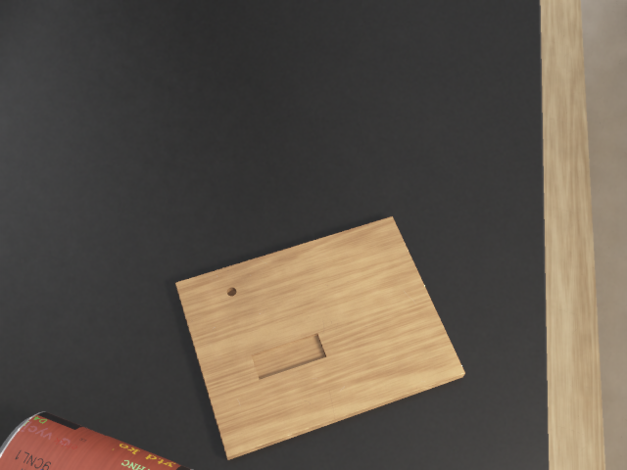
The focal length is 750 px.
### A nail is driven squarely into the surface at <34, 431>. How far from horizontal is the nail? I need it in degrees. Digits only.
56

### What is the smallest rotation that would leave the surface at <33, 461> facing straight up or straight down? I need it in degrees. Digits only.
8

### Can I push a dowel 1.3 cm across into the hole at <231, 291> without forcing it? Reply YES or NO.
NO

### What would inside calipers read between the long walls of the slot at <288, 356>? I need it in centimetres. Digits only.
1.9

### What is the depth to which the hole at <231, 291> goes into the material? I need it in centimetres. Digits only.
0.6

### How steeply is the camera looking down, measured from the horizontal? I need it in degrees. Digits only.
62

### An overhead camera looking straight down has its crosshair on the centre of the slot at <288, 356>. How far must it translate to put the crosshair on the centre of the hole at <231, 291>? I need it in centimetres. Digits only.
6.5

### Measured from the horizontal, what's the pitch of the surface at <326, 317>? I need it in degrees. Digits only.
0

